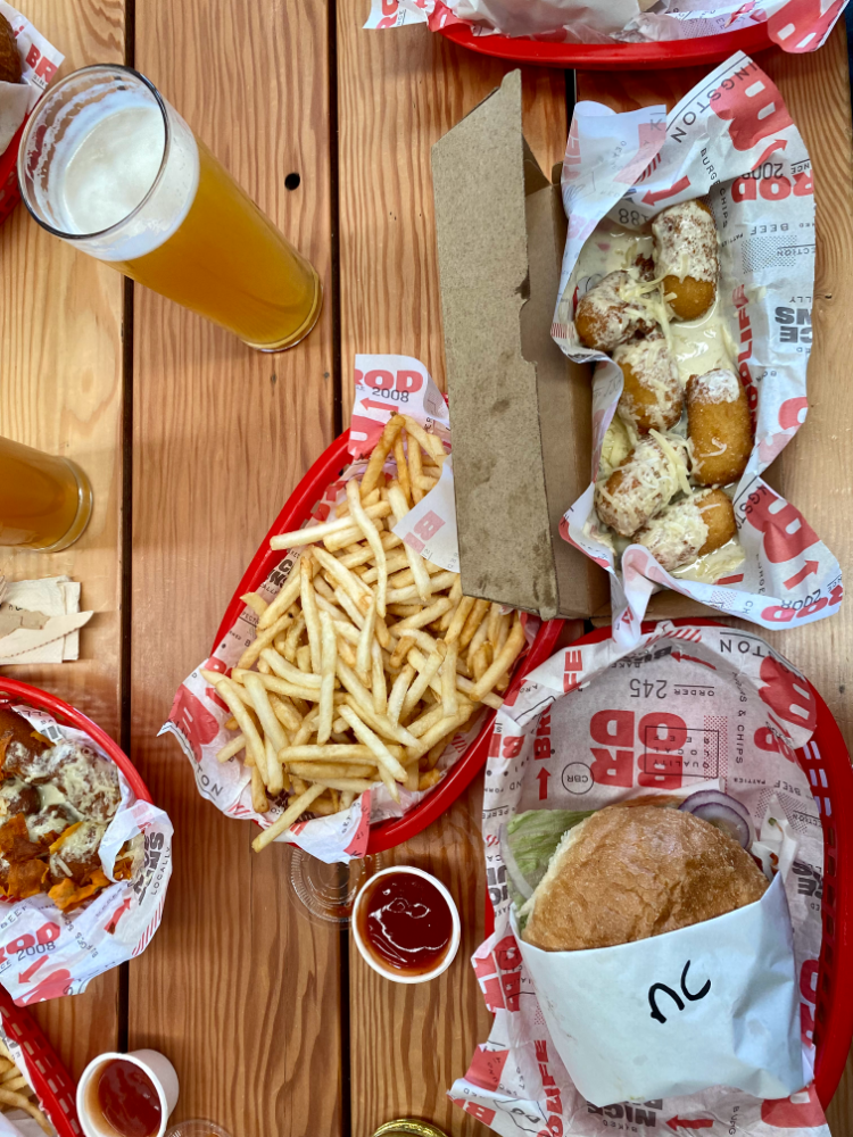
The width across the red plastic basket at (265, 567) works out to 0.16 metres.
From the camera's viewpoint, the closer of the red plastic basket at (265, 567) and the open cardboard lid is the open cardboard lid.
The physical width of the french fries at (363, 650) comes out to 0.13 metres.
To grasp the open cardboard lid, the gripper must open about 0.06 metres.
